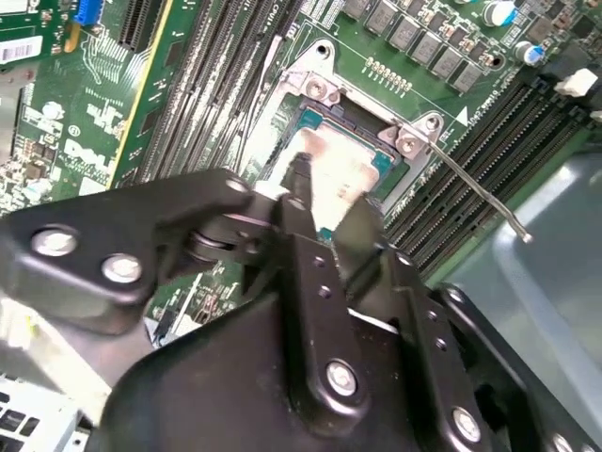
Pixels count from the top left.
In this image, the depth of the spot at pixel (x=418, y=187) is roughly 17.8 cm.
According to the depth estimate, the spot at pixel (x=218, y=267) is 21.2 cm from the camera.
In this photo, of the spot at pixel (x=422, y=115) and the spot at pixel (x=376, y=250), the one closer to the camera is the spot at pixel (x=376, y=250).
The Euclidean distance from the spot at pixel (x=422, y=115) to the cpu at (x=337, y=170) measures 4.3 cm.
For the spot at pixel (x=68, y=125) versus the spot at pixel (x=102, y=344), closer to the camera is the spot at pixel (x=102, y=344).
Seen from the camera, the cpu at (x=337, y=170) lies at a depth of 16.7 cm.
